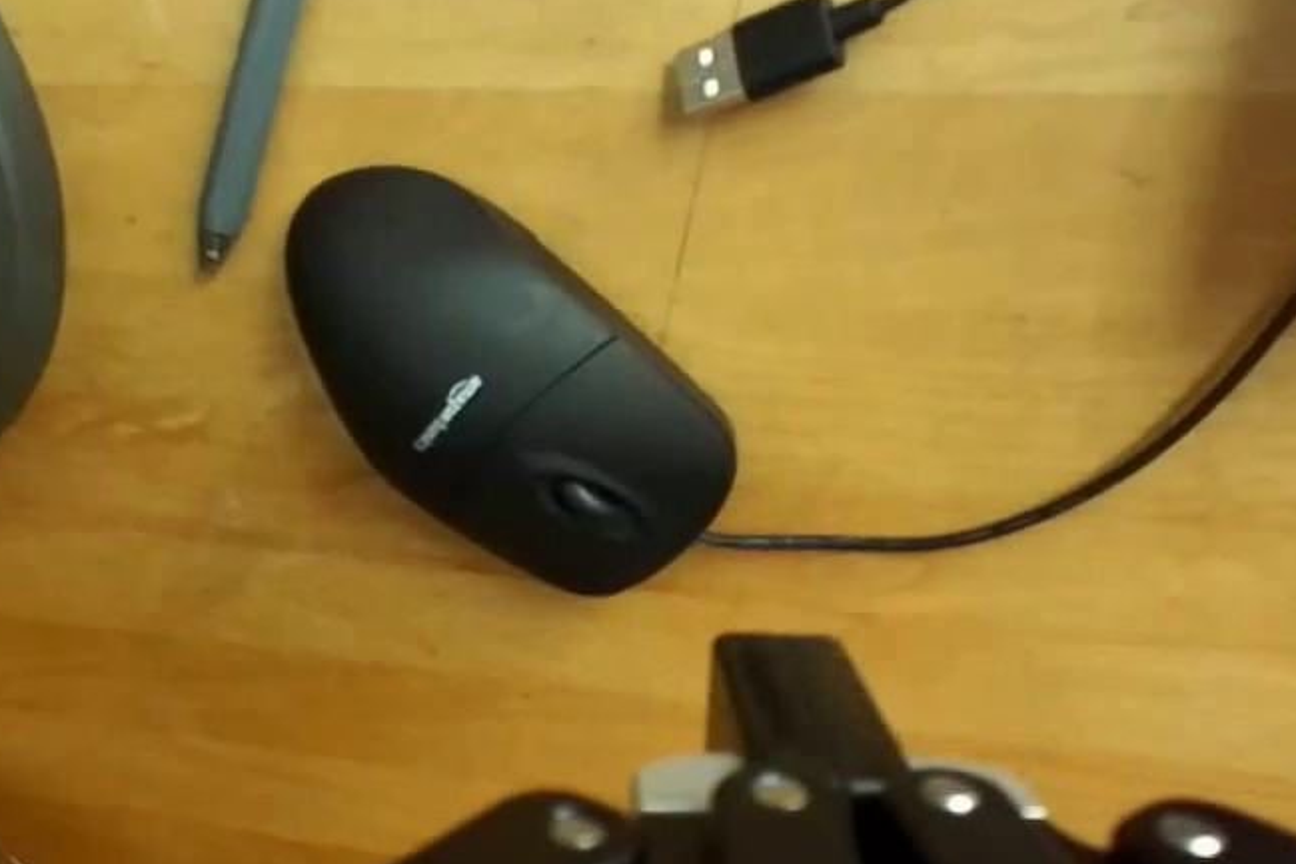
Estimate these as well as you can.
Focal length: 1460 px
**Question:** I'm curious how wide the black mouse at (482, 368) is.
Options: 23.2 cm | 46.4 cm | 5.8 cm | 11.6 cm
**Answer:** 5.8 cm

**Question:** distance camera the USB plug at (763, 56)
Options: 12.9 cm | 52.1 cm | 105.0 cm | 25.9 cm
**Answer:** 25.9 cm

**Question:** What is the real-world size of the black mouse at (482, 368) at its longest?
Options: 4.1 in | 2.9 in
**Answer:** 4.1 in

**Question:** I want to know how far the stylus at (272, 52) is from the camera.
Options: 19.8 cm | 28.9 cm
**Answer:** 28.9 cm

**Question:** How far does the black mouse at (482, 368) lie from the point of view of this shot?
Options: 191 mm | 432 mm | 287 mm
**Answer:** 287 mm

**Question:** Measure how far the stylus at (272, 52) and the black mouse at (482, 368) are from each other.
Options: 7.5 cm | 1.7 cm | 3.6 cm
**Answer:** 7.5 cm

